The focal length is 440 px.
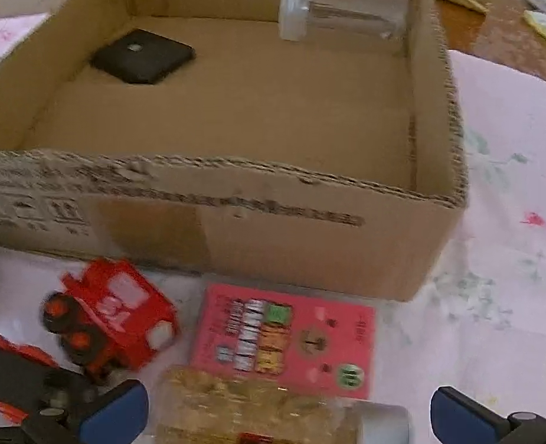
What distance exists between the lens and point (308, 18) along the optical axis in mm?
292

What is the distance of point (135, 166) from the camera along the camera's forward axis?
152 mm

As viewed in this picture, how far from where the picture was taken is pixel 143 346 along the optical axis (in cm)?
17.3

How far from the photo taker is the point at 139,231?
18.5cm

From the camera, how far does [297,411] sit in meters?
0.140

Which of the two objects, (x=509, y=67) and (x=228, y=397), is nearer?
(x=228, y=397)

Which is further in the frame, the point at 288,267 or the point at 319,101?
the point at 319,101

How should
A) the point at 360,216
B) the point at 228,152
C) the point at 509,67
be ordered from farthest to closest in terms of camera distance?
the point at 509,67, the point at 228,152, the point at 360,216

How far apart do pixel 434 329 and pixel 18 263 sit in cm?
22.3

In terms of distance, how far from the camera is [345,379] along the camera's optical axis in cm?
17.5

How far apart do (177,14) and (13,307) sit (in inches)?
10.85

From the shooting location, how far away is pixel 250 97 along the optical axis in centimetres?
27.7

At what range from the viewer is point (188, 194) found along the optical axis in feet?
0.524

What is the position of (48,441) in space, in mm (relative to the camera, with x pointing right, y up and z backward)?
(-45, -41, -70)

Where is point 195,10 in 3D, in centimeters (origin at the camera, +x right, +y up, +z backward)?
(-6.8, 18.4, -34.5)

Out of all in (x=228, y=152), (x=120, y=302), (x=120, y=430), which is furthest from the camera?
(x=228, y=152)

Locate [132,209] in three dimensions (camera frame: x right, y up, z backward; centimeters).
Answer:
(-5.7, 0.6, -17.2)

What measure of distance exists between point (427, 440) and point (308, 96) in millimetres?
215

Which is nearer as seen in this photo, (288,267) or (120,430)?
(120,430)

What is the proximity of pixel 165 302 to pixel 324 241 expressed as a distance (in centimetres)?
7.0

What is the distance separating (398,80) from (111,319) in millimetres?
246

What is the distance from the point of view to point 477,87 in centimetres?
32.2

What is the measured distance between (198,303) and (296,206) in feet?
0.256
